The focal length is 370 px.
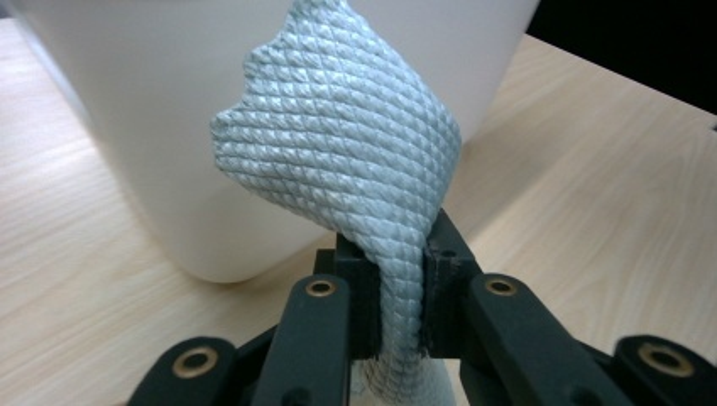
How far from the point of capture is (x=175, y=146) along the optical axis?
9.9cm

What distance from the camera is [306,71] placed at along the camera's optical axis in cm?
7.2

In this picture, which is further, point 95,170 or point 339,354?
point 95,170

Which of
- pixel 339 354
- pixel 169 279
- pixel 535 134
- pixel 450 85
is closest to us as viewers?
pixel 339 354

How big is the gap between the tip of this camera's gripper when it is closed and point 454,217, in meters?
0.14

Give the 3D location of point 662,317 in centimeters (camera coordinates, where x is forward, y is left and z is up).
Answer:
(21.1, -17.7, -6.7)

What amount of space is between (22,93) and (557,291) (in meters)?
0.41

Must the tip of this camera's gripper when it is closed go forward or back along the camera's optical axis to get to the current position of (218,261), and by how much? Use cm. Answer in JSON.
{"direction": "forward", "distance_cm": 5.9}

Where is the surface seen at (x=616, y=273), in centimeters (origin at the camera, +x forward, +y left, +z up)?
(22.9, -16.4, -4.5)

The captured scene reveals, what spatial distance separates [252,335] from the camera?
6.89 inches

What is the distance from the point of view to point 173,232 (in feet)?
0.51

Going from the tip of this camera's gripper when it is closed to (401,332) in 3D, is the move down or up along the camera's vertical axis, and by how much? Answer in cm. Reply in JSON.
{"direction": "down", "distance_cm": 2.2}

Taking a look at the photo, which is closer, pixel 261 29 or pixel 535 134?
pixel 261 29

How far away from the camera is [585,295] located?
0.706ft

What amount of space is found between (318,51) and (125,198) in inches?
8.15

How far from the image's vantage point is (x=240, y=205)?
0.482 feet

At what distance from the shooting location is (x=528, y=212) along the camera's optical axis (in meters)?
0.26

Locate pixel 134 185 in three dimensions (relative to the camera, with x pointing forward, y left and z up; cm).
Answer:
(13.5, 8.2, 0.6)

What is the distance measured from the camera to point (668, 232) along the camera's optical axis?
259mm

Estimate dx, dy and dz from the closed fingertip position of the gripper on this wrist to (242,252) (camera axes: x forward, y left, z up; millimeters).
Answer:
(62, 65, -18)

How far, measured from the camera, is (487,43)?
211 millimetres

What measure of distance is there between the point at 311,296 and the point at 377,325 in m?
0.02

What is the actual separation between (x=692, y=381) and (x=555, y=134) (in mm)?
317

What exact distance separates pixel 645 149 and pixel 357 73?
0.36m

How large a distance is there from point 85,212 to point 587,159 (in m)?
0.37

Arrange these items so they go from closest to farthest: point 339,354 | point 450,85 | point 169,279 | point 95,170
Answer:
point 339,354 → point 169,279 → point 450,85 → point 95,170
